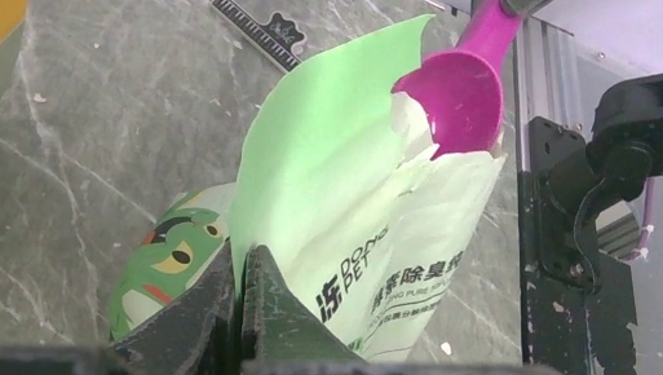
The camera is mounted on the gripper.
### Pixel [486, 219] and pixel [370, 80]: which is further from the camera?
pixel [486, 219]

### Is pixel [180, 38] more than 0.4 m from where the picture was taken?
yep

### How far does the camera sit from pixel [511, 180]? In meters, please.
0.600

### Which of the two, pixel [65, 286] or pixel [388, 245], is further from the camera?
pixel [65, 286]

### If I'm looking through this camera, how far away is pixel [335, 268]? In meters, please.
0.176

